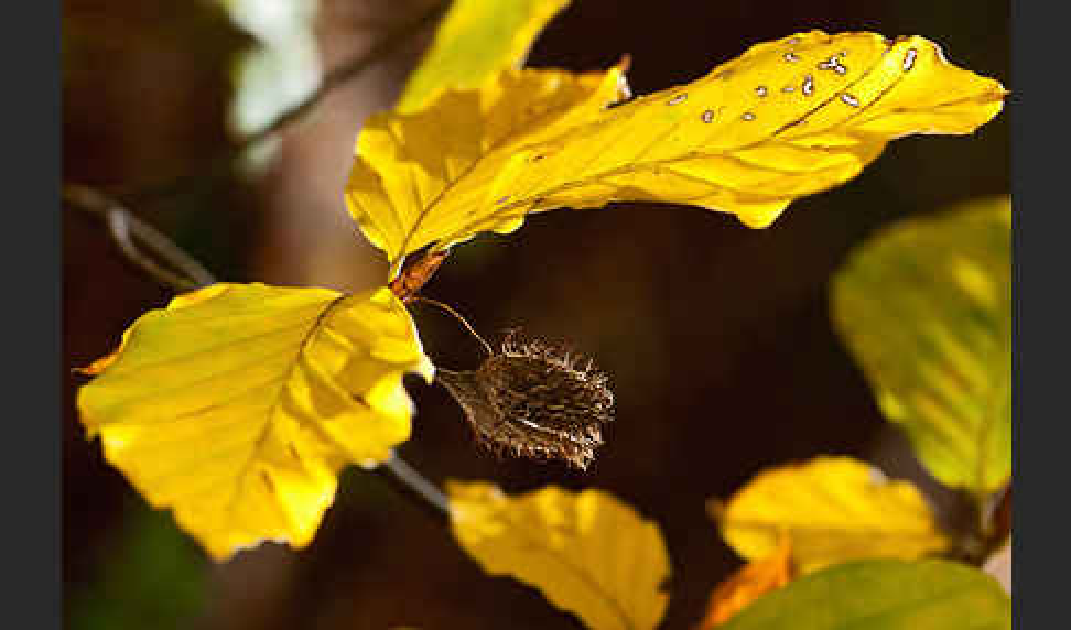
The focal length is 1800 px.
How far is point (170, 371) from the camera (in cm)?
22.1
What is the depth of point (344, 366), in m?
0.219
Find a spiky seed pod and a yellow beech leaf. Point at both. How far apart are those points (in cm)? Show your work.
Spiky seed pod: at (534, 402), depth: about 24.9 cm
Yellow beech leaf: at (655, 137), depth: about 22.8 cm
Offset across the image: about 3.8 cm
Depth offset = 24.9 - 22.8 = 2.1 cm
Straight-line distance = sqrt(offset across the image^2 + depth offset^2) = sqrt(3.8^2 + 2.1^2) = 4.3 cm
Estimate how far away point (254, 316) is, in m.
0.226
